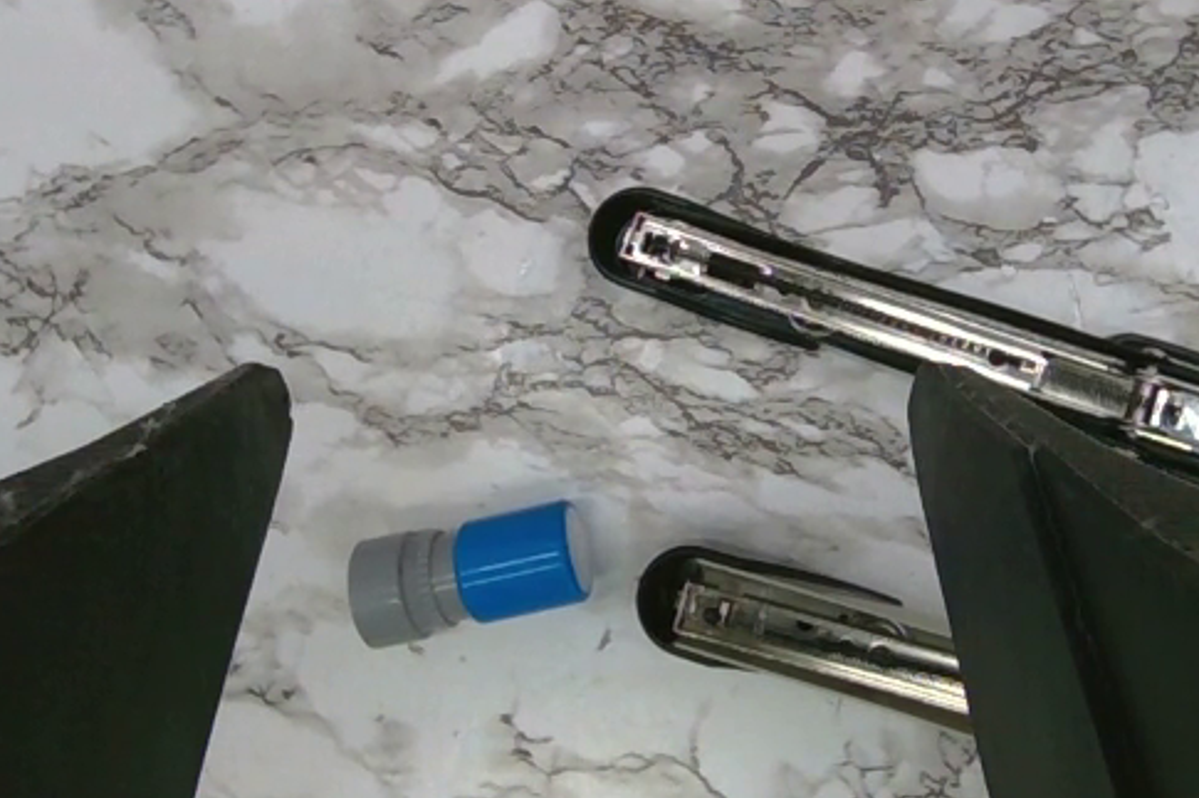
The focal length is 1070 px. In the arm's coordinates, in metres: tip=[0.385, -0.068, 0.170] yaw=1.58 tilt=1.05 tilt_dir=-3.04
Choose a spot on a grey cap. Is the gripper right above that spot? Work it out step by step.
Grey cap: pixel (401, 567)
Where the gripper would land: (709, 411)
Error right in the picture: about -0.080 m
Error up in the picture: about -0.041 m
Picture right, in the arm's axes = (cos(yaw), sin(yaw)) = (cos(1.58), sin(1.58)) = (-0.009, 1.000)
Picture up, in the arm's axes = (-sin(yaw), cos(yaw)) = (-1.000, -0.009)
Move = error right * picture right + error up * picture up = -0.080 * (-0.009, 1.000) + (-0.041) * (-1.000, -0.009) = (0.042, -0.080) m
Target = tip + move = (0.385, -0.068) + (0.042, -0.080) = (0.427, -0.148) m
Length of the move = sqrt(0.042^2 + (-0.080)^2) = 0.090 m
Lined up (within 0.02 m)? 0.090 >= 0.02, so no
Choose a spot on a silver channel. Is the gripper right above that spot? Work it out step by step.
Silver channel: pixel (765, 623)
Where the gripper would land: (709, 411)
Error right in the picture: about 0.016 m
Error up in the picture: about -0.053 m
Picture right, in the arm's axes = (cos(yaw), sin(yaw)) = (cos(1.58), sin(1.58)) = (-0.009, 1.000)
Picture up, in the arm's axes = (-sin(yaw), cos(yaw)) = (-1.000, -0.009)
Move = error right * picture right + error up * picture up = 0.016 * (-0.009, 1.000) + (-0.053) * (-1.000, -0.009) = (0.053, 0.016) m
Target = tip + move = (0.385, -0.068) + (0.053, 0.016) = (0.438, -0.052) m
Length of the move = sqrt(0.053^2 + 0.016^2) = 0.055 m
Lined up (within 0.02 m)? 0.055 >= 0.02, so no
